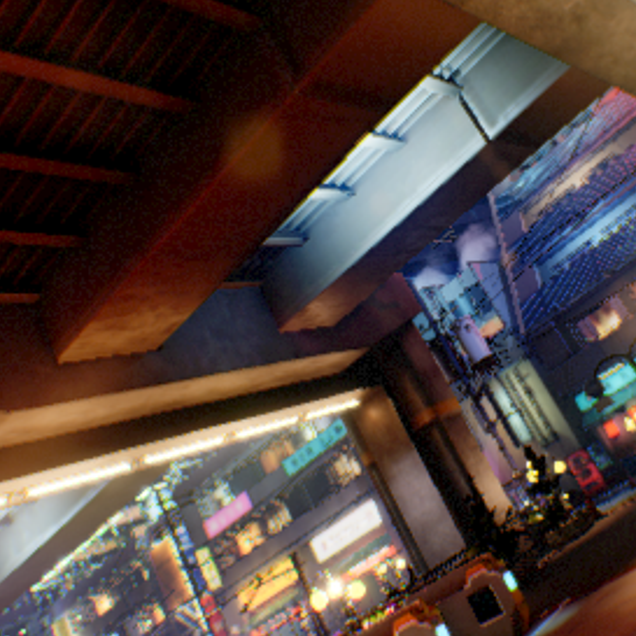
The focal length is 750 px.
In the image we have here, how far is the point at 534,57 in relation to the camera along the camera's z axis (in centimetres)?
1336

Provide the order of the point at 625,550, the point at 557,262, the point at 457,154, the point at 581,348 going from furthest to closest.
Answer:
the point at 557,262, the point at 581,348, the point at 457,154, the point at 625,550

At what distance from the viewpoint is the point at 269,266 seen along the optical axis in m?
18.6

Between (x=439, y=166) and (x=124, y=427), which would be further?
(x=124, y=427)

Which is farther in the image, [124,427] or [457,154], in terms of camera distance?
[124,427]

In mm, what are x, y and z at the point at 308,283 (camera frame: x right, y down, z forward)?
(-100, -896, 17795)

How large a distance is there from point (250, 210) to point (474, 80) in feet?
17.7

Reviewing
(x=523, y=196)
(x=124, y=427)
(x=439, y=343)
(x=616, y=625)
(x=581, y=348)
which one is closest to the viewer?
(x=616, y=625)

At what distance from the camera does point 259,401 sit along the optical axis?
18.9m

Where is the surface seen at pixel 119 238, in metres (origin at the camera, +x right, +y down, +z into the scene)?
(-3.17, -1.40, 13.17)

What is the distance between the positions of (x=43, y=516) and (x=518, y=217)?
77.8 ft

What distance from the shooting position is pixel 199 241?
1285 centimetres

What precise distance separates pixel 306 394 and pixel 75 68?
11.5 metres

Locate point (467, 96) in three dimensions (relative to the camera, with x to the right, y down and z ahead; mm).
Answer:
(3044, -4518, 14458)

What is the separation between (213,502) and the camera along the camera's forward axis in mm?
50227

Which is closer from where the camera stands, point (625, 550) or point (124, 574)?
point (625, 550)

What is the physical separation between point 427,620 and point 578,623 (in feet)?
6.19

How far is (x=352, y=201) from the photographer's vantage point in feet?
54.8

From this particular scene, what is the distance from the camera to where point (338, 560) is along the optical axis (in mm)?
42887

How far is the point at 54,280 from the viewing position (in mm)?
14545

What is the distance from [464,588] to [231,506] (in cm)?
3795

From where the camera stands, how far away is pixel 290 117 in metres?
10.7

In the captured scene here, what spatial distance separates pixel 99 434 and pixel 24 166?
20.5 ft
